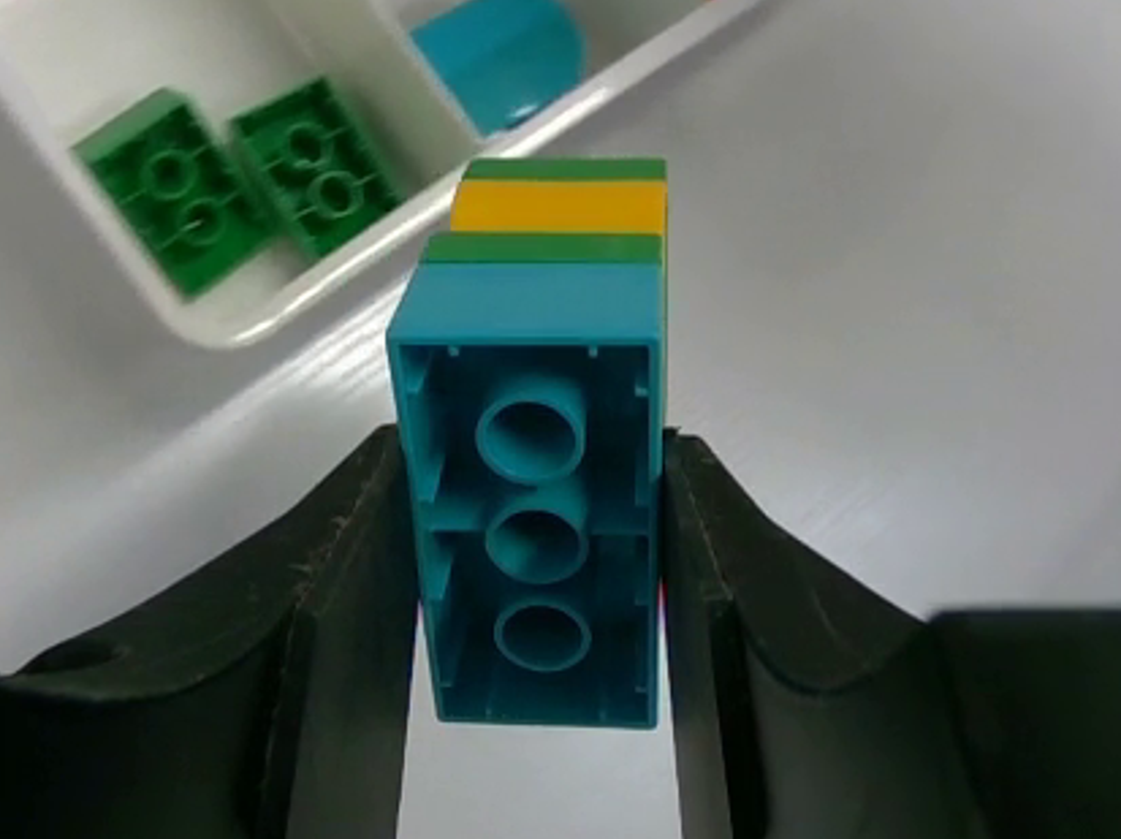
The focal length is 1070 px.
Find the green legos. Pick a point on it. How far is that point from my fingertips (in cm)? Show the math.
Where the fingertips would meet: pixel (542, 457), depth ~ 14.9 cm
Green legos: pixel (188, 188), depth ~ 28.8 cm
Ahead = object depth - fingertip depth = 28.8 - 14.9 = 13.9 cm
Right of the fingertips ~ -10.3 cm
Down from the fingertips ~ -5.5 cm
Straight-line distance = sqrt(ahead**2 + right**2 + down**2) = sqrt(13.9**2 + (-10.3)**2 + (-5.5)**2) = 18.2 cm
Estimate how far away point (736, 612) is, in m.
0.083
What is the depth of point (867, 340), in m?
0.390
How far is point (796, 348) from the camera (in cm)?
37.8
